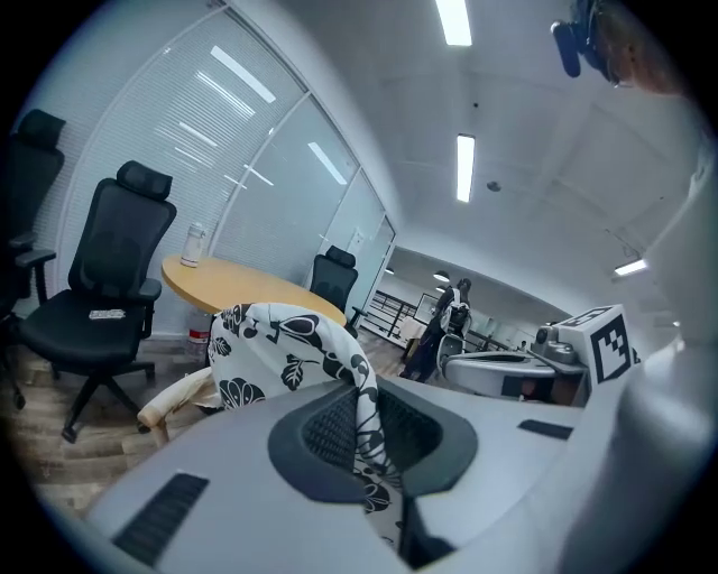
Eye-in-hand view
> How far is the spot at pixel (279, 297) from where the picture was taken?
0.78 meters
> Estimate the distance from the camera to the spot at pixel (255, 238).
1.25 meters
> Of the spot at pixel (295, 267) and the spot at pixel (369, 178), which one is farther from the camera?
The spot at pixel (369, 178)
